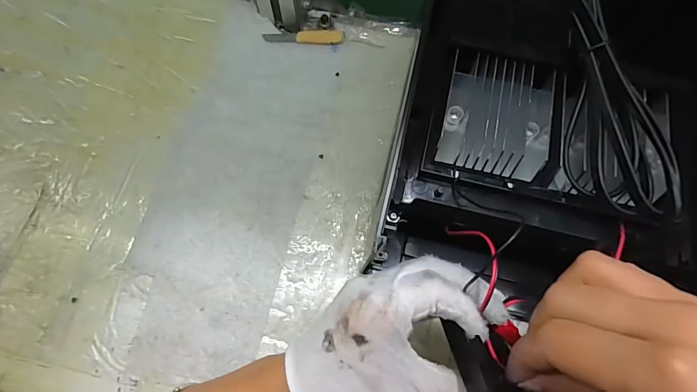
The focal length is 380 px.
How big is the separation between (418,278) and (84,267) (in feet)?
0.95

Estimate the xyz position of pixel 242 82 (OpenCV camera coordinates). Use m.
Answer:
(-0.108, -0.116, 0.385)

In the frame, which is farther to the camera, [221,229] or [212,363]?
[221,229]

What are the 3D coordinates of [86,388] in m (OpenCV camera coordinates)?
(-0.201, 0.148, 0.291)

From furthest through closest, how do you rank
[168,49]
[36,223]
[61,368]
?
[168,49] → [36,223] → [61,368]

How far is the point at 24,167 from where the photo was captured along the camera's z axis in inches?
14.00

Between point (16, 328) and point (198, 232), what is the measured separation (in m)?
0.16

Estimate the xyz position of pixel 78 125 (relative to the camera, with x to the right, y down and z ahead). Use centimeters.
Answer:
(-26.3, -6.8, 36.8)

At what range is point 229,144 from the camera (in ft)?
1.19

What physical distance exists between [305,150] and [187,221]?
0.12 meters

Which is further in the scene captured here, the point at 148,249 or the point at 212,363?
the point at 148,249

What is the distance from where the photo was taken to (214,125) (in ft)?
1.21

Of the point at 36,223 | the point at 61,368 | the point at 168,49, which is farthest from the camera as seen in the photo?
the point at 168,49

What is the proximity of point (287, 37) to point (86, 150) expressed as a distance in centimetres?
22.4

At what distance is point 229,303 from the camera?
316 mm

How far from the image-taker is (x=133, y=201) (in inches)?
13.57

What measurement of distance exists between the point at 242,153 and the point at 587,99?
279 millimetres

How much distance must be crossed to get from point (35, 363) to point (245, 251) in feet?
0.59

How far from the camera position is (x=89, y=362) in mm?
296

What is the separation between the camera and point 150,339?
304mm

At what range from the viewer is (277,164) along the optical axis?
1.165ft

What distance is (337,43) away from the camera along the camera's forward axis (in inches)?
15.34

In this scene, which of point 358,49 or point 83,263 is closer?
point 83,263
